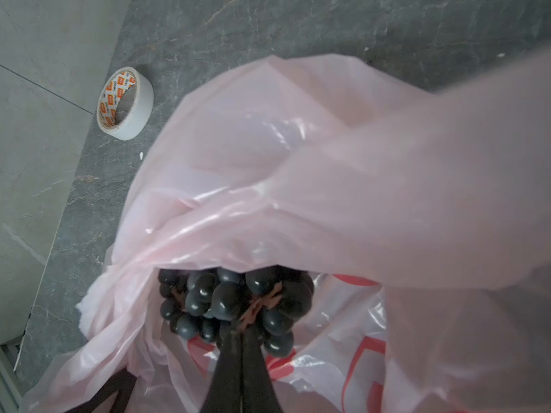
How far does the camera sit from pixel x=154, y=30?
about 32.3 centimetres
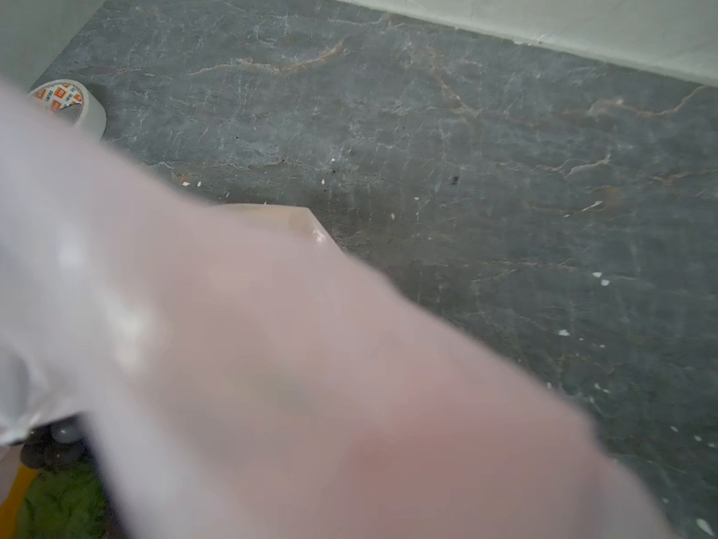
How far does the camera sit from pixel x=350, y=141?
about 29.6 centimetres
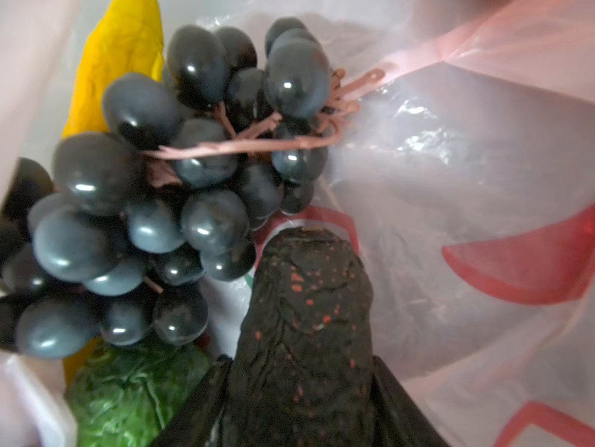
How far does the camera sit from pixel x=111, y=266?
about 6.9 centimetres
